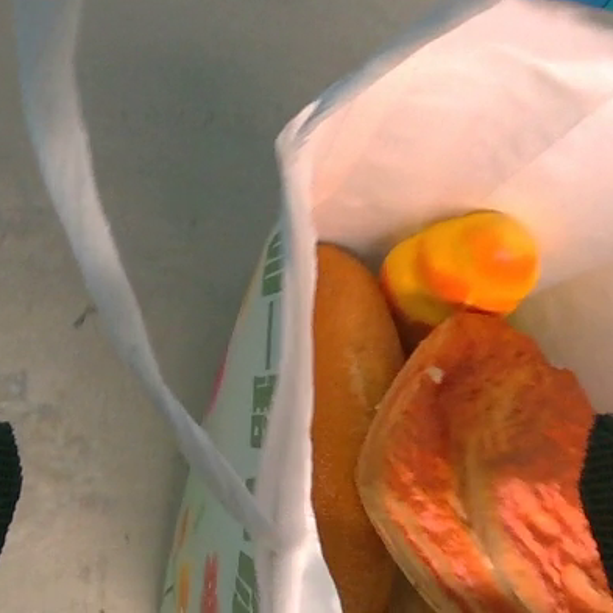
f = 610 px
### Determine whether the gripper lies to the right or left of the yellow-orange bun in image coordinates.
left

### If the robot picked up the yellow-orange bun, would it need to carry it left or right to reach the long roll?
left

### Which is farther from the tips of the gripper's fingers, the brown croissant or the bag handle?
the bag handle

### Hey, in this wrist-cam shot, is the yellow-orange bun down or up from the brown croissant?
up

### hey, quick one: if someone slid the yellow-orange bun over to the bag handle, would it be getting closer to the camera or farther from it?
farther

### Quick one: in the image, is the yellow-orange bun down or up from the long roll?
up

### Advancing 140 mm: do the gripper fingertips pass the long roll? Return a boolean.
true

